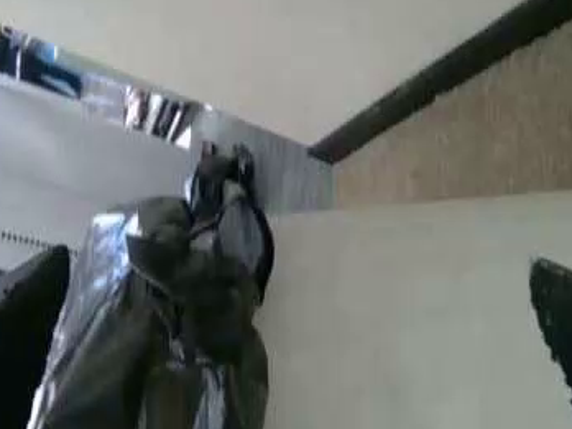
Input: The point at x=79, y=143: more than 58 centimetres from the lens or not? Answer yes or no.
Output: yes
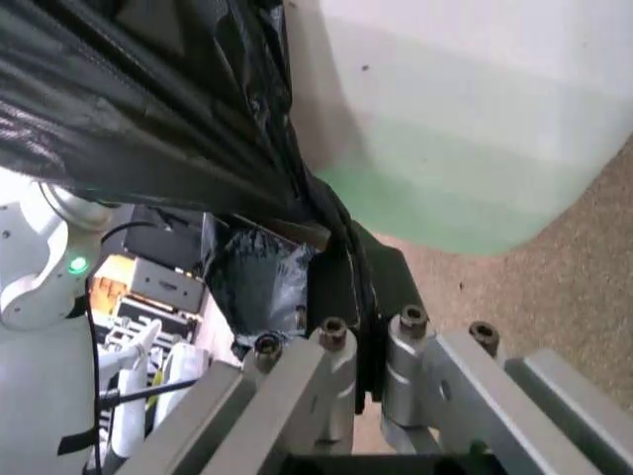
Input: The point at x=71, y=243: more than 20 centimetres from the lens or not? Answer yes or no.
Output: yes
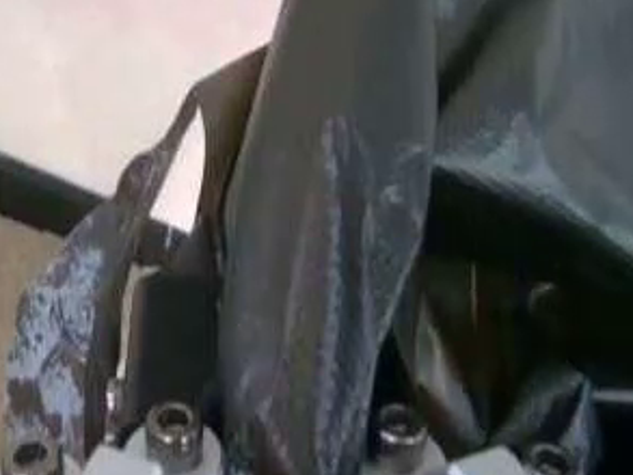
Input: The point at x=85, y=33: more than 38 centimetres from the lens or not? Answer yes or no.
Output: yes
